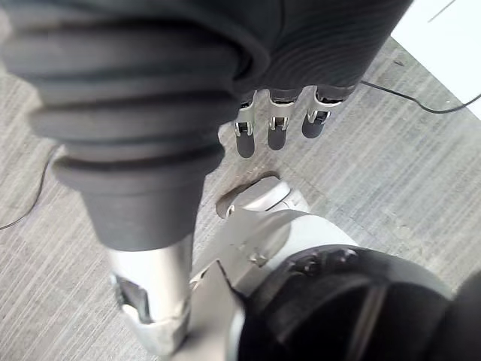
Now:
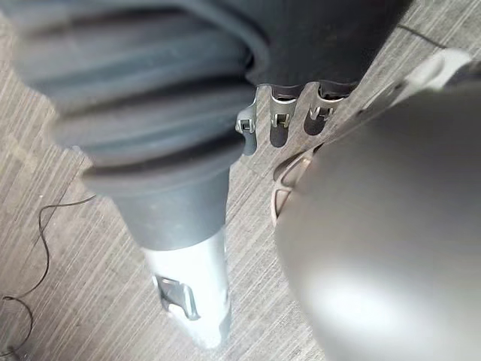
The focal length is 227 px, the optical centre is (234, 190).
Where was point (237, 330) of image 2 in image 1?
hidden
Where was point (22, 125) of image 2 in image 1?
out of view
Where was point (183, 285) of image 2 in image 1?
moved
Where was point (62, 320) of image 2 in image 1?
out of view
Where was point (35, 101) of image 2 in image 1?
out of view
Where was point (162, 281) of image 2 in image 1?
on the gripper
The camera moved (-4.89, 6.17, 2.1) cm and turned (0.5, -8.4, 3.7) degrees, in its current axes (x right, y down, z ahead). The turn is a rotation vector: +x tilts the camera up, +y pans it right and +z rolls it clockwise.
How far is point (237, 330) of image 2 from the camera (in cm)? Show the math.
Match in image 1: hidden, so can't triangulate
Depth ≈ 65.8 cm
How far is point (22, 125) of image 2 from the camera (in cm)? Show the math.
Match in image 1: out of view, so can't triangulate
Depth ≈ 69.5 cm
